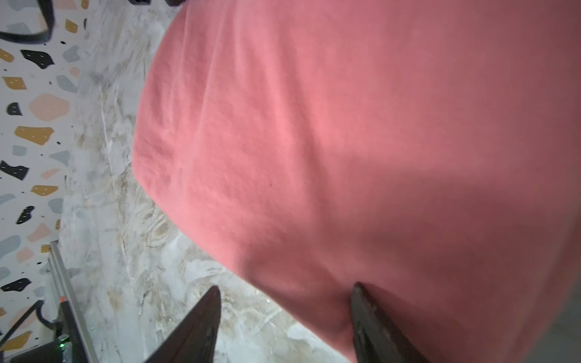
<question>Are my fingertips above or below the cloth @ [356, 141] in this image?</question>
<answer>below</answer>
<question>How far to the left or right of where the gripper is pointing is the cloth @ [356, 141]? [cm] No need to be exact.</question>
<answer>3 centimetres right</answer>
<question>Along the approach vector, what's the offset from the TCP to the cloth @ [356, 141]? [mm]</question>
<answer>21 millimetres</answer>
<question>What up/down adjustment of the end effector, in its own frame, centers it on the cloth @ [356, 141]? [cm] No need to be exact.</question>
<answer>6 centimetres up</answer>
